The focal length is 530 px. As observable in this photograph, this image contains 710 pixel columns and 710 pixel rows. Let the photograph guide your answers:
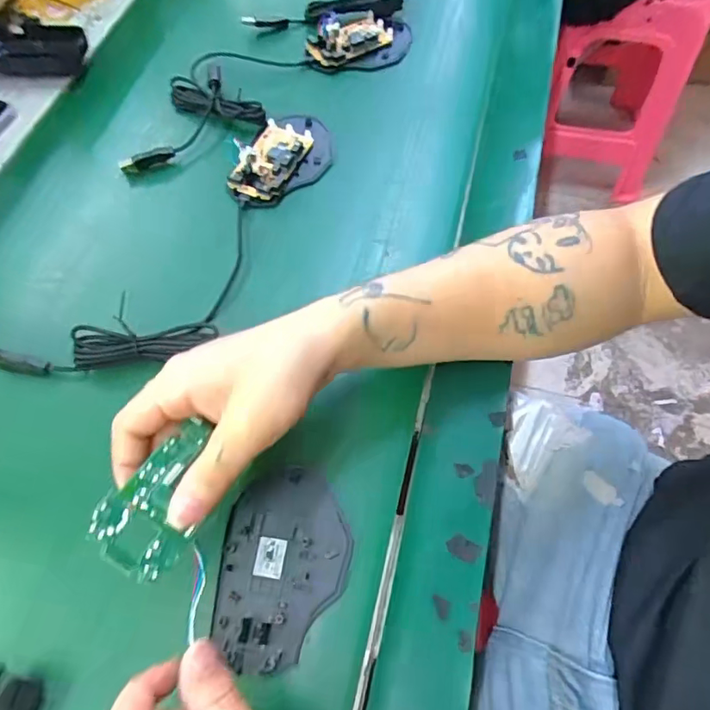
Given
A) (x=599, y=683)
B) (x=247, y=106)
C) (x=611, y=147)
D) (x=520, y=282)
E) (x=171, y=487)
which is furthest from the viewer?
(x=611, y=147)

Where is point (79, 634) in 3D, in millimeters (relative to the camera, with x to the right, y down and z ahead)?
(-161, 164, 309)

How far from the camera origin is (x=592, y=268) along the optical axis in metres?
0.310

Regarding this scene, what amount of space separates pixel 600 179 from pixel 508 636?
4.320 feet

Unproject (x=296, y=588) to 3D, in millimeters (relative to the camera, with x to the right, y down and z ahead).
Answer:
(-33, 133, 300)

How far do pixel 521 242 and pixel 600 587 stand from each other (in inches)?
10.74

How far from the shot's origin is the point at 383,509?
1.153ft

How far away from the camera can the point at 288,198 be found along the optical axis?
0.444m

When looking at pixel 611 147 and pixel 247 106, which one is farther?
pixel 611 147

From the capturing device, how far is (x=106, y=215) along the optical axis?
0.463 meters

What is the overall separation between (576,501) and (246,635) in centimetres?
30.3

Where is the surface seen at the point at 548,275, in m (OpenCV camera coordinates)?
(0.114, -0.047, 0.310)

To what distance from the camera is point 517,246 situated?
318 mm

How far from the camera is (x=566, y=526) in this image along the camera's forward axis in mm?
449

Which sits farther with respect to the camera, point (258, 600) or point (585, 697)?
point (585, 697)

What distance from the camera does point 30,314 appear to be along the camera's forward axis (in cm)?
45.5

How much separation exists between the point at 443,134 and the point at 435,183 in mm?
49

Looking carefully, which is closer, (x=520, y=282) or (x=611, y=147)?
(x=520, y=282)

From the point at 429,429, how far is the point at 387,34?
0.415 m

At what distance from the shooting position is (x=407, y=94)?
1.732 ft

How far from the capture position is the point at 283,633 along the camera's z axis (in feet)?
0.948

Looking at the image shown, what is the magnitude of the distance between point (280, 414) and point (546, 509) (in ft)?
0.993

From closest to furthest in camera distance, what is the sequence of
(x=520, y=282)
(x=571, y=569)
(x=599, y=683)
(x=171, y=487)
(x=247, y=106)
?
(x=171, y=487)
(x=520, y=282)
(x=599, y=683)
(x=571, y=569)
(x=247, y=106)
